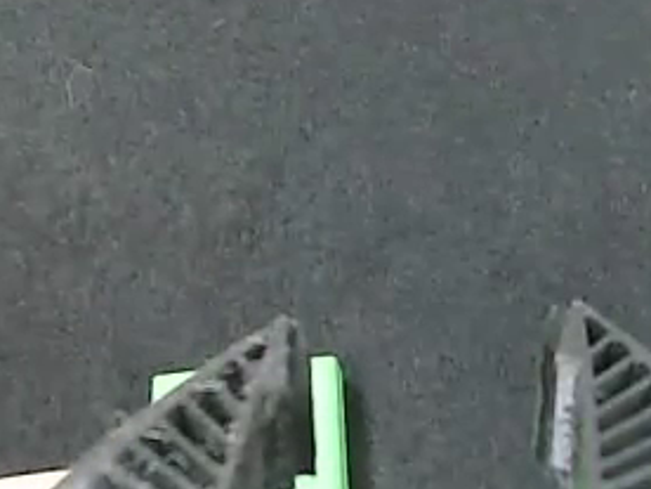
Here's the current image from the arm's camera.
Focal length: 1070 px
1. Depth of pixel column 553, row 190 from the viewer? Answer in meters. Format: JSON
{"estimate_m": 0.225}
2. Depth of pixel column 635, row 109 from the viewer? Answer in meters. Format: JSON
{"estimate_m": 0.233}
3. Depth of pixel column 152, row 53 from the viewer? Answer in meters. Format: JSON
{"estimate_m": 0.253}
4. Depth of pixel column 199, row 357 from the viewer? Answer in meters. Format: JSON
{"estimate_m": 0.216}
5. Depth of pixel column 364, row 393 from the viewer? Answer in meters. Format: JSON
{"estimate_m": 0.208}
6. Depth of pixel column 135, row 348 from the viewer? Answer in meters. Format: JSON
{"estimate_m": 0.218}
